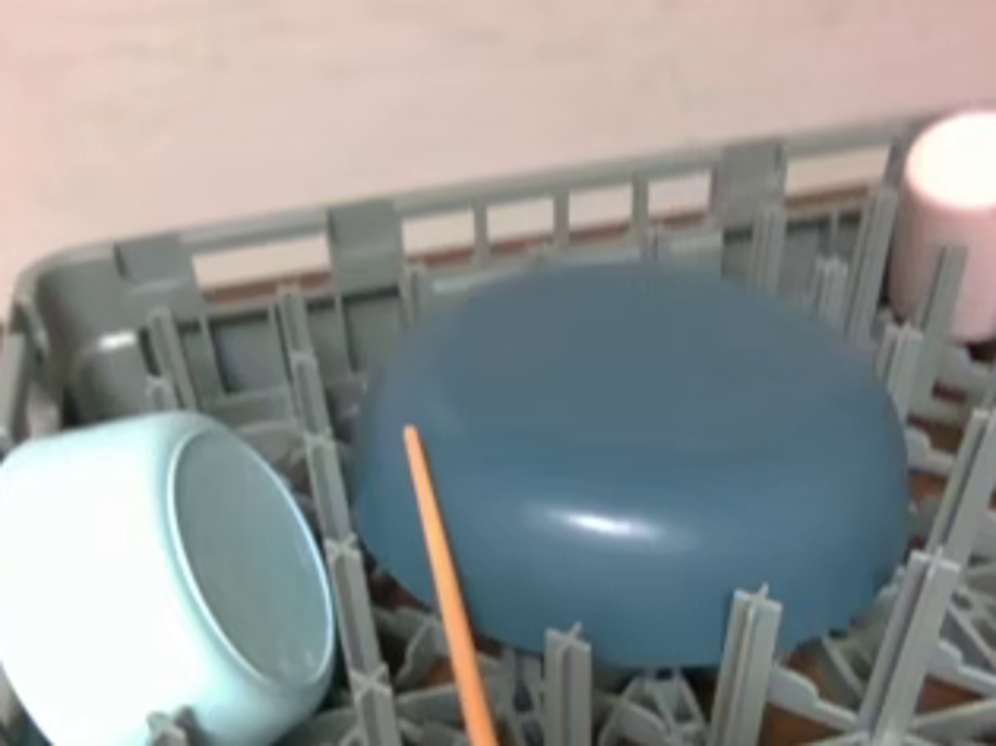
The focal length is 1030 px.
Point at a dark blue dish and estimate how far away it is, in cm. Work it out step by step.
Pixel: (652, 418)
Edges: (358, 467), (905, 467)
Size in pixels = 905 - 358 = 547 px
Physical size ≈ 17.4 cm
Distance from the camera = focal length × physical size / size in pixels = 1030 × 17.4 / 547 = 32.8 cm
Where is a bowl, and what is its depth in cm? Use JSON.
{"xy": [147, 554], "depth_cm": 26.2}
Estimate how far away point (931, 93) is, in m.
0.641
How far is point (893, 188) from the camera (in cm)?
46.4
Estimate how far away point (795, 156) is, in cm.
49.0
